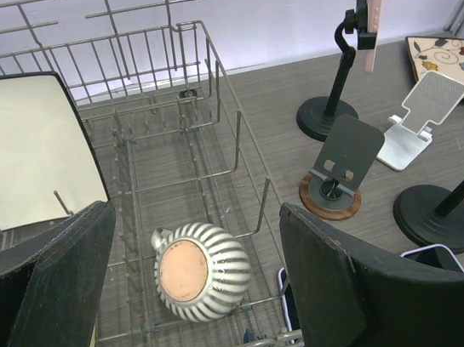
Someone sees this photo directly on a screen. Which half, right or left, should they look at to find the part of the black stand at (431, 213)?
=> right
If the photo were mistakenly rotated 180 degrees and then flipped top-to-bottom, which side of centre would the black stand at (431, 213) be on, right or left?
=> left
